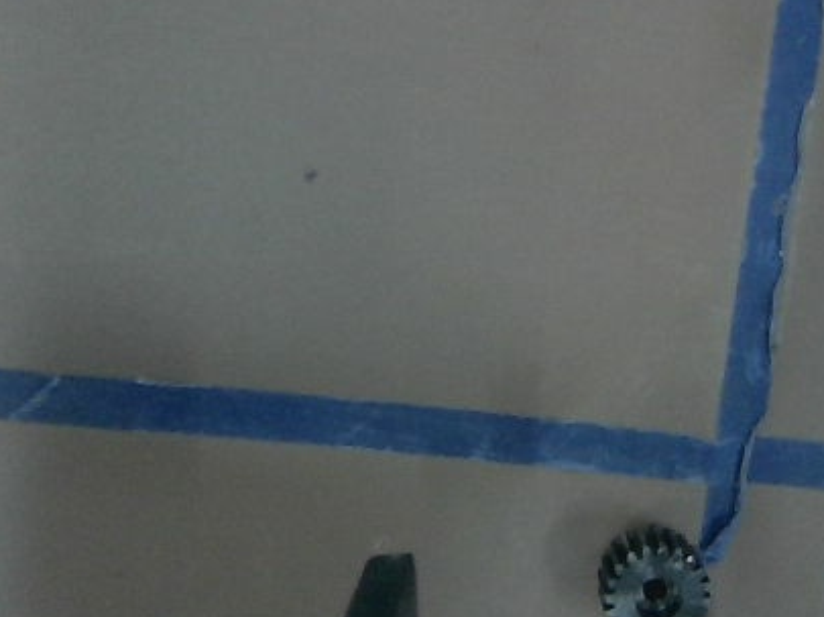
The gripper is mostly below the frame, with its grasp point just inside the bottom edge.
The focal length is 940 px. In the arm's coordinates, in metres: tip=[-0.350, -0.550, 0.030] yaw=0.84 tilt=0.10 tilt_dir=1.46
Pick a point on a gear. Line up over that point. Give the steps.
Gear: at (652, 571)
Going straight down, the gripper lands at: (597, 520)
Offset right in the picture ≈ 0.010 m
Offset up in the picture ≈ -0.008 m
Picture right, in the arm's axes = (cos(yaw), sin(yaw)) = (cos(0.84), sin(0.84)) = (0.667, 0.745)
Picture up, in the arm's axes = (-sin(yaw), cos(yaw)) = (-0.745, 0.667)
Move = offset right · picture right + offset up · picture up = 0.010 · (0.667, 0.745) + (-0.008) · (-0.745, 0.667) = (0.013, 0.002) m
Target = tip + move = (-0.350, -0.550) + (0.013, 0.002) = (-0.337, -0.548) m
Length of the move = √(0.013² + 0.002²) = 0.013 m
Lined up before the move (within 0.02 m)? 0.013 < 0.02, so yes
